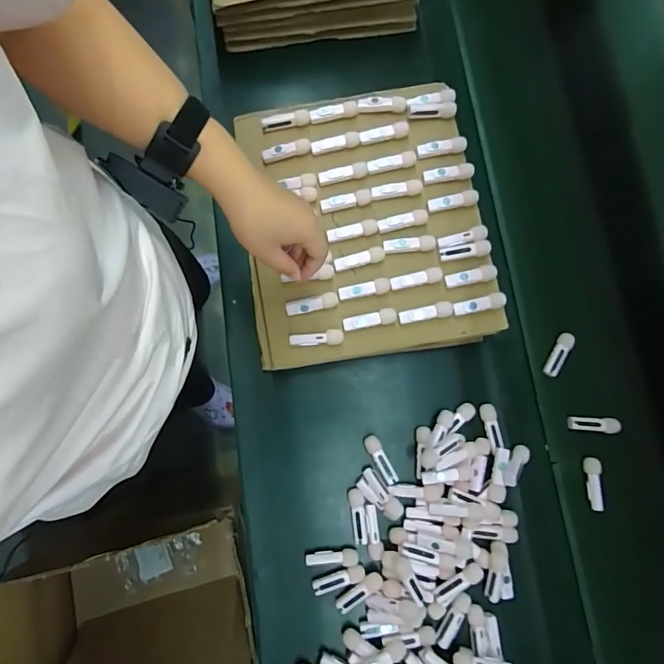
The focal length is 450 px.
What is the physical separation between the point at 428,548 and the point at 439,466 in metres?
0.097

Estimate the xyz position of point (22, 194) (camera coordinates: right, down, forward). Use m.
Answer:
(-0.133, -0.059, 0.184)

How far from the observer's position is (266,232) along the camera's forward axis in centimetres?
39.4

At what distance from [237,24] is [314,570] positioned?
2.498 ft

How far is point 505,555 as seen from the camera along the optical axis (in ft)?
1.888

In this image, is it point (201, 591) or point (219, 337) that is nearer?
point (201, 591)

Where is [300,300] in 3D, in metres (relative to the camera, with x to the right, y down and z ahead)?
(-0.040, -0.040, 0.555)

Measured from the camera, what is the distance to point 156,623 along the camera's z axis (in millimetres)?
840

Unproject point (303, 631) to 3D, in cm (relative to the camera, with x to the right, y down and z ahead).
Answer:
(-3.7, 37.3, 57.4)

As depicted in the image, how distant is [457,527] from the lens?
57.3cm

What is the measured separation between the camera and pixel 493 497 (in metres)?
0.580

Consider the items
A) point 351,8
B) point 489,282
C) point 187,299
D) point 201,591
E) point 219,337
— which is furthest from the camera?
point 219,337

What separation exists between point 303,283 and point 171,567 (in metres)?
0.698

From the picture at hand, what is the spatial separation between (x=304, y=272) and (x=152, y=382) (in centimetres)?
18.4

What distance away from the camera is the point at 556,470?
0.609m

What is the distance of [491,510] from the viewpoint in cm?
58.1

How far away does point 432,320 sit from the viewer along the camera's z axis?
21.98 inches

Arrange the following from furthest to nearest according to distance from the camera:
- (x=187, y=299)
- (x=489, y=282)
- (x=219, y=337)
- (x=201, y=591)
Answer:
(x=219, y=337) → (x=201, y=591) → (x=489, y=282) → (x=187, y=299)

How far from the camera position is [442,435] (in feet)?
1.908

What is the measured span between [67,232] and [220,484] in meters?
1.074

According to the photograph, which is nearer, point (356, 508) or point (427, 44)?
point (356, 508)

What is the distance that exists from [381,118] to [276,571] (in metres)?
0.607
